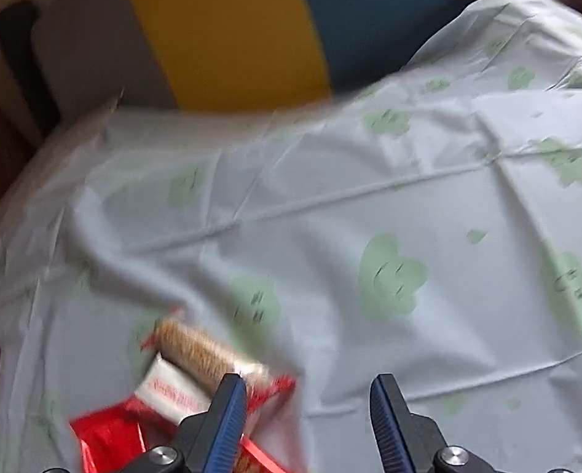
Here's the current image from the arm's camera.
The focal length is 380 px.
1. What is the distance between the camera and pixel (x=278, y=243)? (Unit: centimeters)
29.4 cm
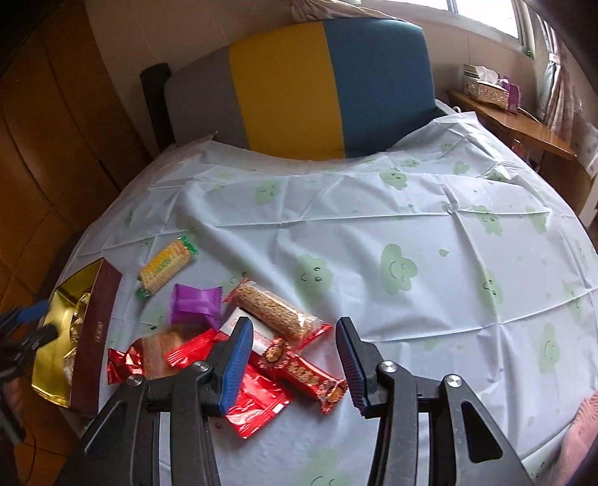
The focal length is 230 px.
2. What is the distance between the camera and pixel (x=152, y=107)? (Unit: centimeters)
81.0 cm
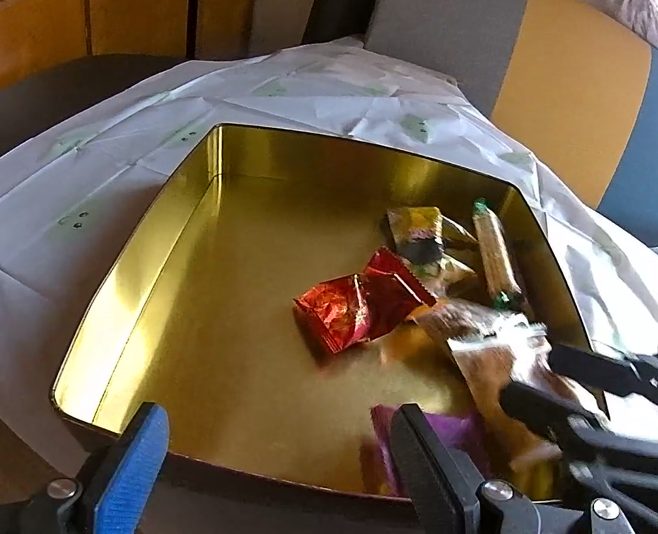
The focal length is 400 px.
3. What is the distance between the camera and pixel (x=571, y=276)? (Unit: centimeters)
35.5 cm
